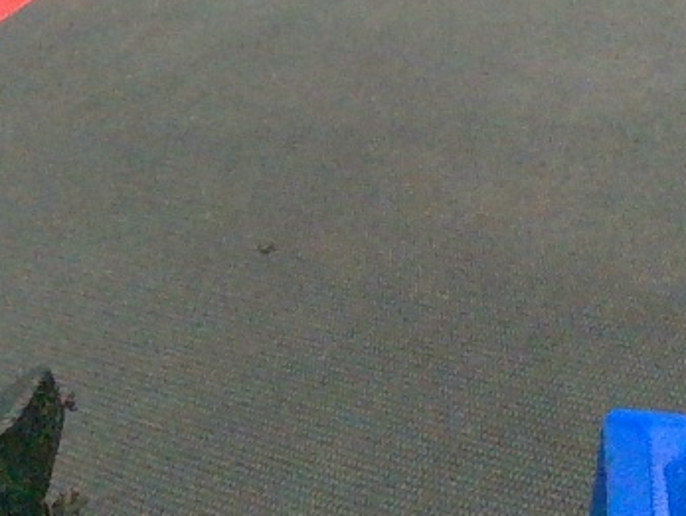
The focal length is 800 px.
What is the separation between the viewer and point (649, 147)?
324 mm

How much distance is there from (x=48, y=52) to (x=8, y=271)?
20.3cm

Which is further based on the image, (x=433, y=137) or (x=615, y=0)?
(x=615, y=0)

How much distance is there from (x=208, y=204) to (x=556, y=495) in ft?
0.611

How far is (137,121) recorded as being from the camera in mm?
393

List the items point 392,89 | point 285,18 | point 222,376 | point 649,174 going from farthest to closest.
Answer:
point 285,18, point 392,89, point 649,174, point 222,376

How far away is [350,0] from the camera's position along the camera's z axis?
1.535 feet

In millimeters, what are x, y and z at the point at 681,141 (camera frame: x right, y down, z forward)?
(139, -48, 325)

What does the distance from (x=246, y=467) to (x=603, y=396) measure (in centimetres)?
10.8

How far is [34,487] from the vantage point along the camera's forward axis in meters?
0.093

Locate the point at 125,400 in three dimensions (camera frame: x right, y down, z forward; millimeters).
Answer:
(-72, 46, 259)

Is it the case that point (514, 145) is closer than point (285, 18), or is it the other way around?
point (514, 145)

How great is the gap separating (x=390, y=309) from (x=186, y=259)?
0.282ft

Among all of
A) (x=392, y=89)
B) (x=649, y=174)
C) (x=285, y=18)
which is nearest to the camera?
(x=649, y=174)

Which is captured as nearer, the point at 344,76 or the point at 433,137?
the point at 433,137

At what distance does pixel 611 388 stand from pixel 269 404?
0.343ft

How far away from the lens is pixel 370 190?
326mm

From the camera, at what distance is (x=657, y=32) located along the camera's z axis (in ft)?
1.293

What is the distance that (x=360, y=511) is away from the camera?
219 millimetres

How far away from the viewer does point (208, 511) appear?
0.225 m

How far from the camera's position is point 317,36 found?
17.28 inches

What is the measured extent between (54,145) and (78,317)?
130 mm

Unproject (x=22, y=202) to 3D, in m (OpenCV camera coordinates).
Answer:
(-0.144, -0.025, 0.352)
